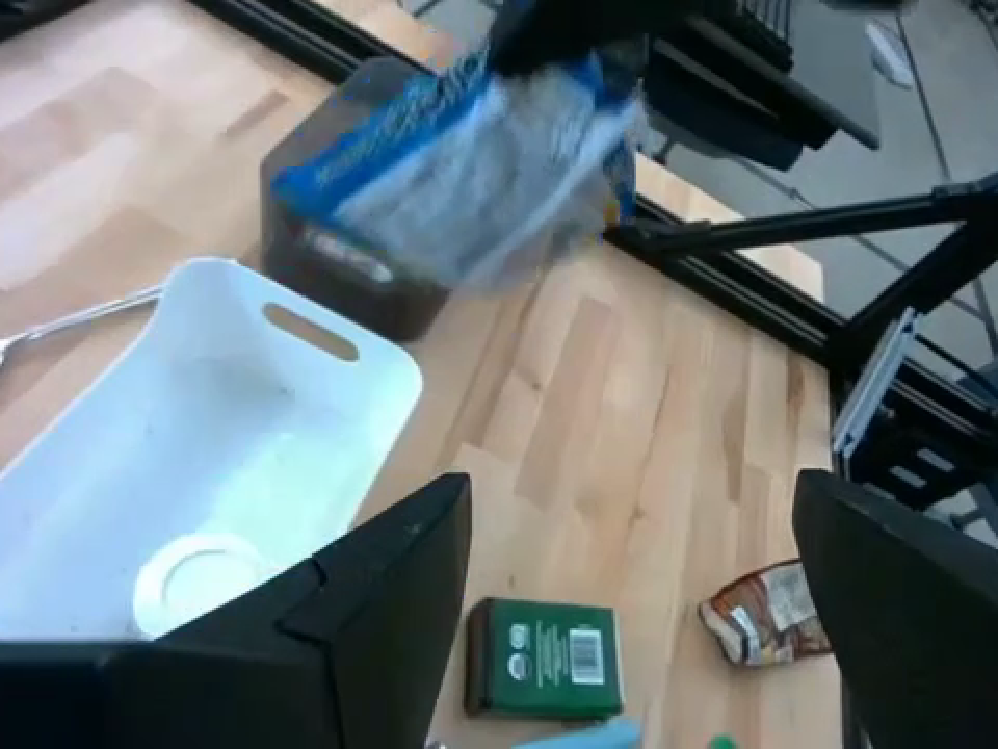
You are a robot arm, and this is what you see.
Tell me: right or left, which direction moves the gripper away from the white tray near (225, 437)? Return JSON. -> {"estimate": "right"}
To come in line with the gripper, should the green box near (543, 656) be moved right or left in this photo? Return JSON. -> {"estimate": "right"}
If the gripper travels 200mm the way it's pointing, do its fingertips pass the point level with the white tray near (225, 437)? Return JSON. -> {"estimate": false}
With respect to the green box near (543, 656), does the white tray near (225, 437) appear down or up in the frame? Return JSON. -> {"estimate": "up"}
